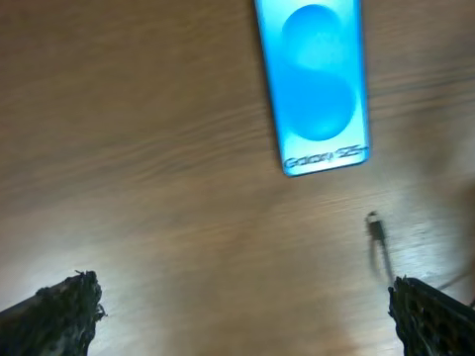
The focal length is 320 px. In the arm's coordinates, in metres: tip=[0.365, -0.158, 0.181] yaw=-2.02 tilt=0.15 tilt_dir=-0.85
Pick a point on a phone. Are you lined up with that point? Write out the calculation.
Phone: at (311, 30)
Where the gripper would land: (236, 149)
Error right in the picture ~ 0.056 m
Error up in the picture ~ 0.094 m
Picture right, in the arm's axes = (cos(yaw), sin(yaw)) = (cos(-2.02), sin(-2.02)) = (-0.434, -0.901)
Picture up, in the arm's axes = (-sin(yaw), cos(yaw)) = (0.901, -0.434)
Move = error right * picture right + error up * picture up = 0.056 * (-0.434, -0.901) + 0.094 * (0.901, -0.434) = (0.060, -0.091) m
New position = tip + move = (0.365, -0.158) + (0.060, -0.091) = (0.425, -0.249) m
Length of the move = sqrt(0.060**2 + (-0.091)**2) = 0.109 m
Lined up (within 0.02 m)? 0.109 >= 0.02, so no
